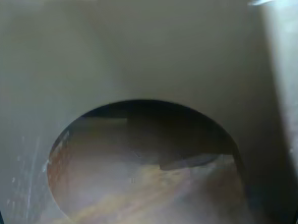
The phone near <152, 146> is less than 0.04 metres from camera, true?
No.
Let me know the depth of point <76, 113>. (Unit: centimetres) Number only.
7.0
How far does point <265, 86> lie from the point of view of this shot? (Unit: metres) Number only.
0.065
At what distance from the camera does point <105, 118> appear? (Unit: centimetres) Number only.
7.1
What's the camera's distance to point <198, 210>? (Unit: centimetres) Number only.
8.2
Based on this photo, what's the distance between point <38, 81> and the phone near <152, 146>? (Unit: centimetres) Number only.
2.8
